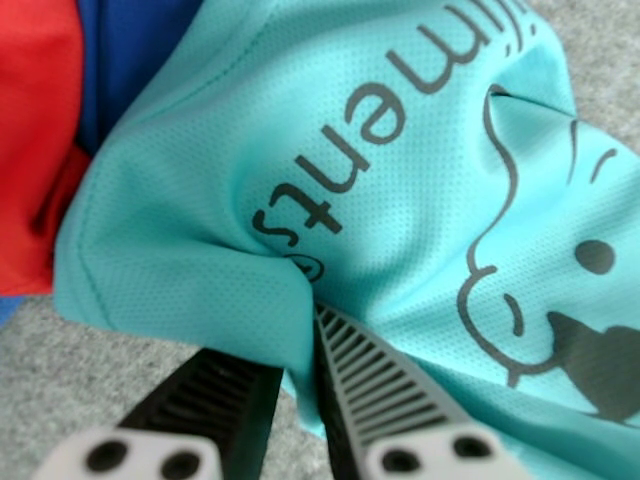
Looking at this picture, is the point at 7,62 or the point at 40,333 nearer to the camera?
the point at 7,62

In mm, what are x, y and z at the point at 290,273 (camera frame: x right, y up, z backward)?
(-7, -8, -105)

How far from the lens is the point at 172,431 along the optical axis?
80mm

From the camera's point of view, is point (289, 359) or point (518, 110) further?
point (518, 110)

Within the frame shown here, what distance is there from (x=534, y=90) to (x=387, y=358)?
0.264 feet

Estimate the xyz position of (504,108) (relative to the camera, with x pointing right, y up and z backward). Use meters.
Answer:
(0.049, 0.035, -0.119)

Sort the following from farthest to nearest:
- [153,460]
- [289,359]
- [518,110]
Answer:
1. [518,110]
2. [289,359]
3. [153,460]

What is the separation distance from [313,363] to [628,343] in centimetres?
9.3

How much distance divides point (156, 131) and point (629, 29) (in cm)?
13.6

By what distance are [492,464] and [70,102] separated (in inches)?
4.52

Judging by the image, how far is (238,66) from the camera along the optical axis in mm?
104

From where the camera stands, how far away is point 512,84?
11.8 cm

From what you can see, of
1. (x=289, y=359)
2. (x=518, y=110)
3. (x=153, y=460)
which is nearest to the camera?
(x=153, y=460)

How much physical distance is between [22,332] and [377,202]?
0.10m

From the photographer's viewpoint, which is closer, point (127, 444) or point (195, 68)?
point (127, 444)

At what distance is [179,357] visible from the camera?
128 mm

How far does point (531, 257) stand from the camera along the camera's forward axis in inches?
5.06

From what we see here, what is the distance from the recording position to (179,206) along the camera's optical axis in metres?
0.10

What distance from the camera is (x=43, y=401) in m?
0.13

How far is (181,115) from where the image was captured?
0.10 metres

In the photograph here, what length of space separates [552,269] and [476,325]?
0.091 feet

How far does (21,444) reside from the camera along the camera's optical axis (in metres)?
0.13

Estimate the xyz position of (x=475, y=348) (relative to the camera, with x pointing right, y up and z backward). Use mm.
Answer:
(43, -30, -125)
